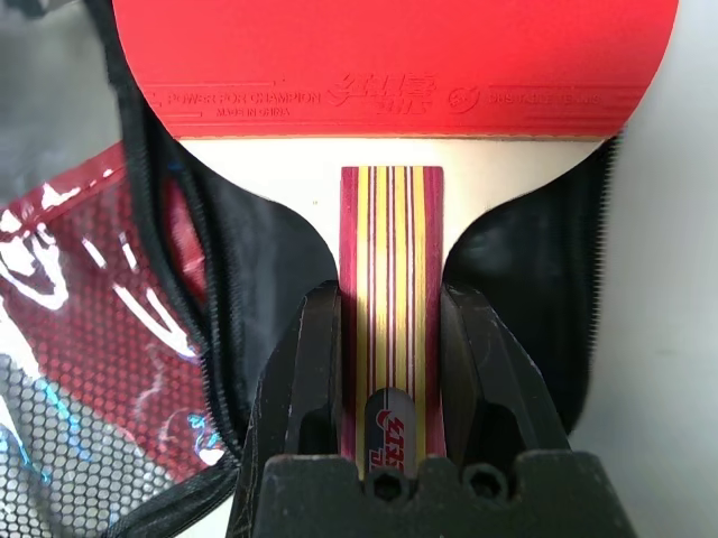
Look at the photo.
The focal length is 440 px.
point (19, 406) depth estimate = 167 mm
depth reading for the striped wooden handle at (392, 270) = 109 mm
camera depth of point (477, 312) = 102 mm
depth of point (461, 342) = 96 mm
point (459, 38) z-depth = 108 mm
measured depth of point (300, 167) = 116 mm
